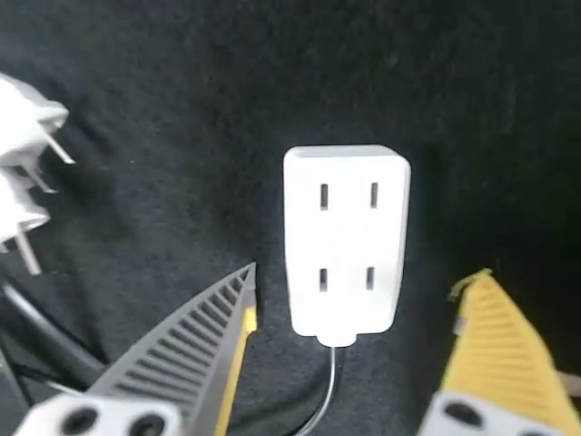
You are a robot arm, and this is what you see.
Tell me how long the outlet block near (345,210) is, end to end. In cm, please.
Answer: Approximately 5.9cm.
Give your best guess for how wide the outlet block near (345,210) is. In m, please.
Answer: Approximately 0.032m.
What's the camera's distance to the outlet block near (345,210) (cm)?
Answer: Approximately 10.8cm.
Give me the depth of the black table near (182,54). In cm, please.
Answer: Approximately 11.7cm.
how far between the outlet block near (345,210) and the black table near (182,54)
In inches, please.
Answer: Approximately 2.5in.
